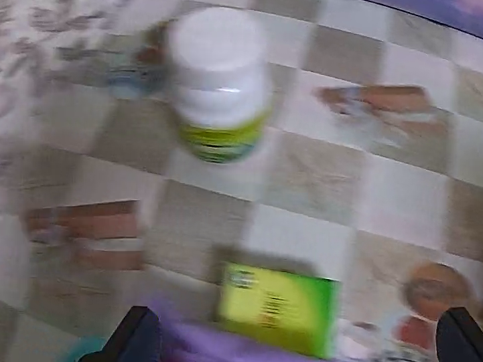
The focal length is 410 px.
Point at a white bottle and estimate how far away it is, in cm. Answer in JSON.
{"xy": [217, 52], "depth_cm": 19.6}
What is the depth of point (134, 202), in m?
0.267
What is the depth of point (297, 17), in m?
0.354
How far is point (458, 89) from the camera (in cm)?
33.5
